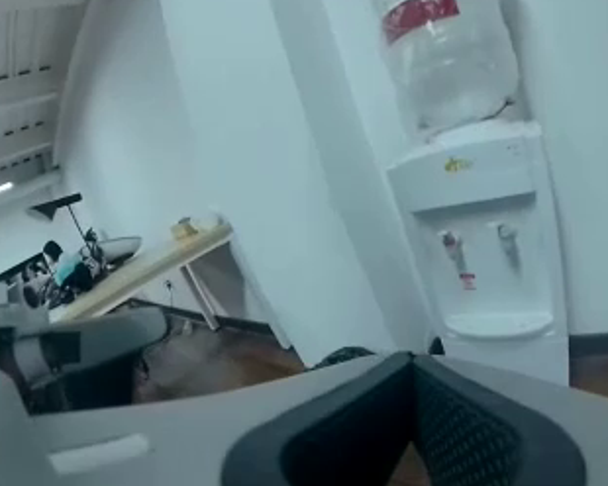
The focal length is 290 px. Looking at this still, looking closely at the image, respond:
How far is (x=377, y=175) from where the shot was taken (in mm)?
905

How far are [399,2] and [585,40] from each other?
1.487 feet

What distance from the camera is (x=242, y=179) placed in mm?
988

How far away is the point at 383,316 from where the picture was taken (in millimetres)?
858

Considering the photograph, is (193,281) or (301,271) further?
(193,281)

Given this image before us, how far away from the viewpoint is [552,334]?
457 millimetres

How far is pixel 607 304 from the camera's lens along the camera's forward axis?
0.56 metres

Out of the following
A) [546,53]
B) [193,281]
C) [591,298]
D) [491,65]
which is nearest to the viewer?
[491,65]

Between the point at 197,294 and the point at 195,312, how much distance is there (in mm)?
402

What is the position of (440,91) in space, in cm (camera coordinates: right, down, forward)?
(23.3, -28.2, 45.9)

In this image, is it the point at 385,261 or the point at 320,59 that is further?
the point at 385,261

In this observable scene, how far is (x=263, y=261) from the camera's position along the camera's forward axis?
1.12 m

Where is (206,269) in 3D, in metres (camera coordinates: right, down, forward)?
(-0.670, 0.183, 2.148)

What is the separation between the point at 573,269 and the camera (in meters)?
0.60

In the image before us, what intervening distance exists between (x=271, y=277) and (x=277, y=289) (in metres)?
0.05

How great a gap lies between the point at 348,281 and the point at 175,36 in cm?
102.6

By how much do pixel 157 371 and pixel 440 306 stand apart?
7.395ft

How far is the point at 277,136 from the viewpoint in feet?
2.64

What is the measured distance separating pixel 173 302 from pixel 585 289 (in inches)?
127.03

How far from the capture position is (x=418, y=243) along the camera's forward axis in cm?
58.1

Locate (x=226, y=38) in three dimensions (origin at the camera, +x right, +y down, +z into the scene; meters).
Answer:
(-0.261, -0.572, 0.783)

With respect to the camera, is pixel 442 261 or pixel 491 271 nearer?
pixel 491 271

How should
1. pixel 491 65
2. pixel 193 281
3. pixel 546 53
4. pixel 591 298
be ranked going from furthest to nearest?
pixel 193 281, pixel 591 298, pixel 546 53, pixel 491 65
